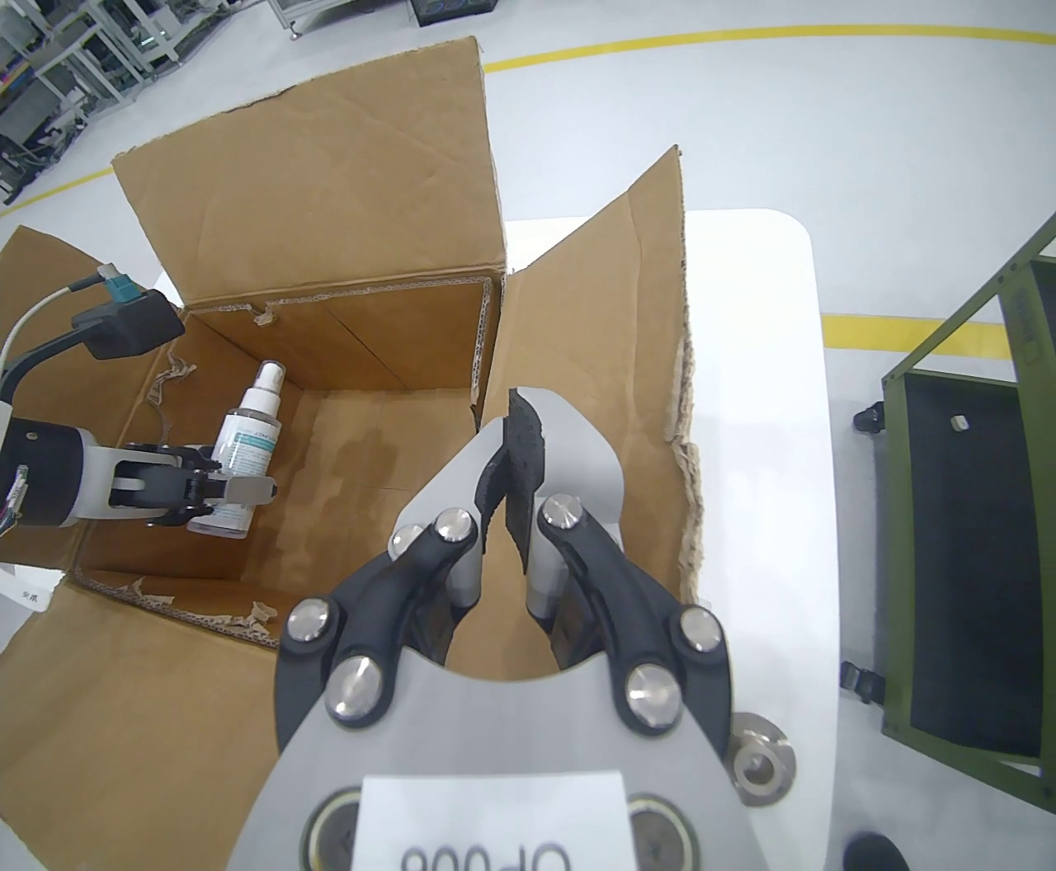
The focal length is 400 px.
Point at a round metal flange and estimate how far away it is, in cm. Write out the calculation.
Pixel: (761, 757)
Edges: (760, 717), (760, 806)
Apparent span = 806 - 717 = 89 px
True span ≈ 5.3 cm
Distance from the camera = focal length × true span / apparent span = 400 × 5.3 / 89 = 23.8 cm
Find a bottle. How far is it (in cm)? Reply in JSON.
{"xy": [243, 449], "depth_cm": 29.7}
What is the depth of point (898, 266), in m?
0.965
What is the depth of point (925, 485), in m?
0.665
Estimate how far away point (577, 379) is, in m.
0.175
